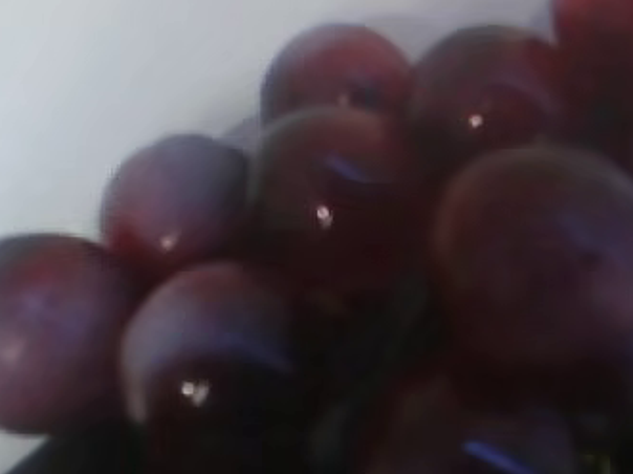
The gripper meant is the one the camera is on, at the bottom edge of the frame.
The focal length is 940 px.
> If the end effector should aim straight at the grapes @ column 519, row 262, what in-plane move is needed in mm? Leave out the unit. Use signs: + is left and down.
[-9, -45]
